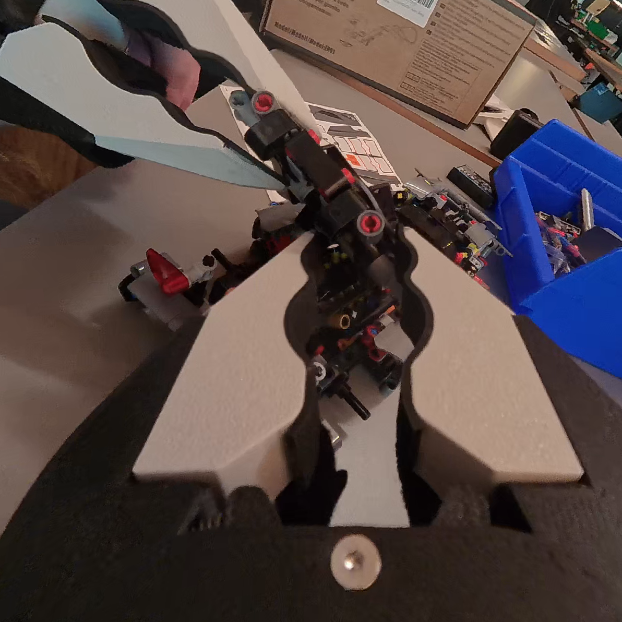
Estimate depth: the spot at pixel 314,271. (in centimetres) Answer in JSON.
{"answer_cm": 12.0}
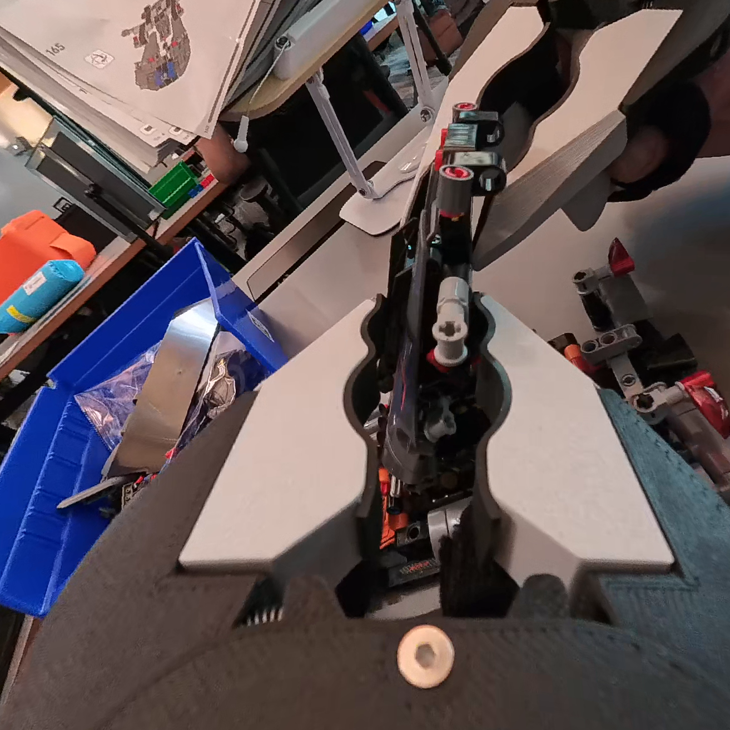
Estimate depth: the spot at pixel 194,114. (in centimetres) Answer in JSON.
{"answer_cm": 34.7}
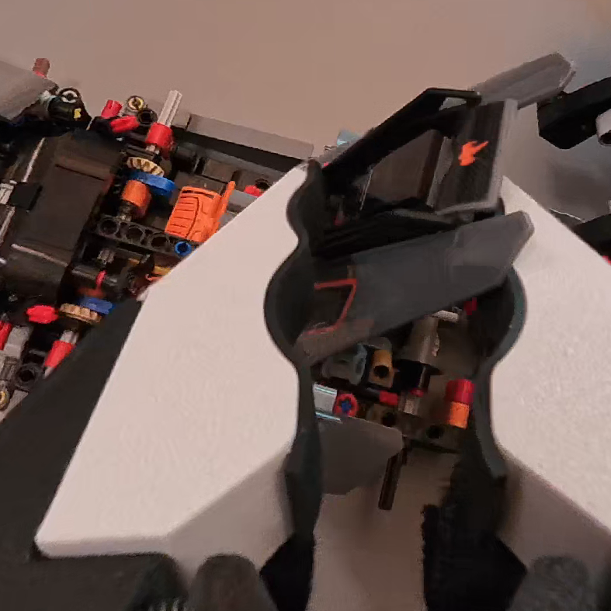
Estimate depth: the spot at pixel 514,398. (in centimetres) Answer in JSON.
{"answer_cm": 7.6}
